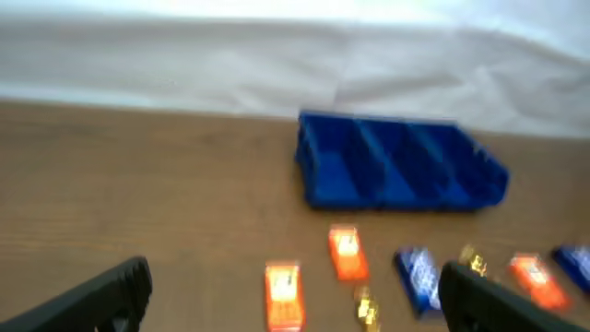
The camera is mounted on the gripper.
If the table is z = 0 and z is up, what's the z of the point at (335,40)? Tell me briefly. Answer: It's 172 mm up.
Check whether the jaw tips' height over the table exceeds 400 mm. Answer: Nope
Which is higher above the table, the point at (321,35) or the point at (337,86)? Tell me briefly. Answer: It's the point at (321,35).
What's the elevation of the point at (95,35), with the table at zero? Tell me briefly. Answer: It's 131 mm up.
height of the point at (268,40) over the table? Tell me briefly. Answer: It's 157 mm up.
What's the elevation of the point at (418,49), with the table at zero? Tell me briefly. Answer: Its height is 173 mm.
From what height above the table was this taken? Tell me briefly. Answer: The camera is at 301 mm.
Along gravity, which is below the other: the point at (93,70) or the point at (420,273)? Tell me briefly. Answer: The point at (420,273) is lower.
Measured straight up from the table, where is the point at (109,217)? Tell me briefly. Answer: Its height is 0 mm.
